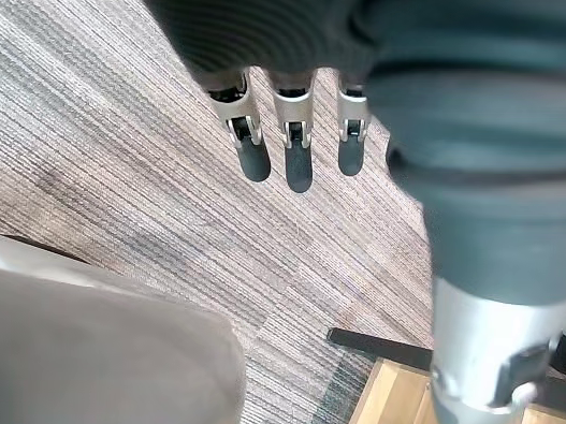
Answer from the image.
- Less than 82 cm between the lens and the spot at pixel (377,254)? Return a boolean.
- true
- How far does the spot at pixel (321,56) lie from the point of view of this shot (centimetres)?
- 6.2 cm
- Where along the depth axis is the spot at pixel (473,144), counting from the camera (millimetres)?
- 39 mm
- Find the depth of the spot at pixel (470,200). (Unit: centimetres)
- 4.1 cm
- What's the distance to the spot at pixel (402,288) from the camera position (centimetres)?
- 53.4 cm
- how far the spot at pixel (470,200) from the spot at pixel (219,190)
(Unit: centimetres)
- 40.2 cm
